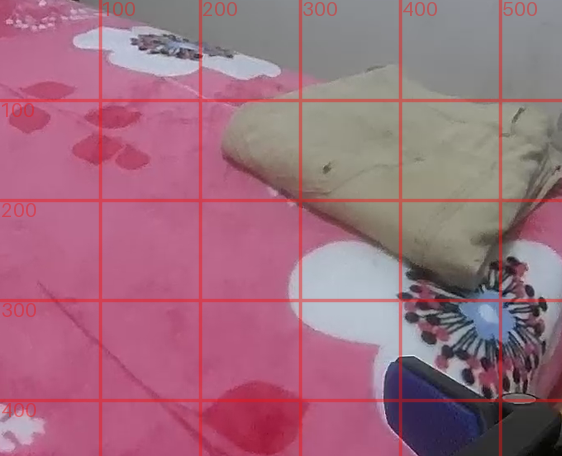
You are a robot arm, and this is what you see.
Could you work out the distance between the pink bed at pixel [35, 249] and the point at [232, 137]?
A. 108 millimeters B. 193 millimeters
B.
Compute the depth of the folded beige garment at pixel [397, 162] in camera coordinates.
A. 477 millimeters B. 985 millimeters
A.
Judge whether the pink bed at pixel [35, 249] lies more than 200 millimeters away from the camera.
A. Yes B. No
A.
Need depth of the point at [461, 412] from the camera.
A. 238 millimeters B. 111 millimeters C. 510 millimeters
B.
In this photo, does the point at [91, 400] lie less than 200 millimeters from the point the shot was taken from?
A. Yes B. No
B.
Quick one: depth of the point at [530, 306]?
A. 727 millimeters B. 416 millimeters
B.
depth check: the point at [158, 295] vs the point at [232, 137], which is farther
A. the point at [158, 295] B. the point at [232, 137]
B.
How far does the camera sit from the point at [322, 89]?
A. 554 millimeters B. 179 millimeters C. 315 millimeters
A.
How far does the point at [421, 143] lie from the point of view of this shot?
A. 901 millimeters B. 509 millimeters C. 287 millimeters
B.
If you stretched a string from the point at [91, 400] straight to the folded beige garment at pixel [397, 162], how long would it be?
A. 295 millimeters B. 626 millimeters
A.
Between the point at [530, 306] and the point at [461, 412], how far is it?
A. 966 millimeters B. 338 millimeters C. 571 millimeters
B.
